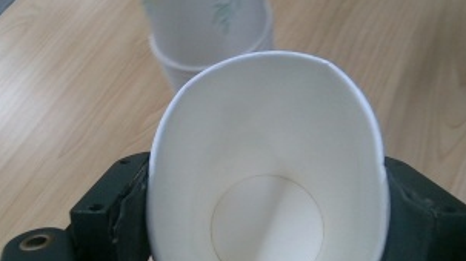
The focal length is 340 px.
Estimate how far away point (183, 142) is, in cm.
10.7
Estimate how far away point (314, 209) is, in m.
0.13
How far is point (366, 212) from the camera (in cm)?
9.7
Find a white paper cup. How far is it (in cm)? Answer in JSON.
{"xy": [266, 203], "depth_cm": 13.7}
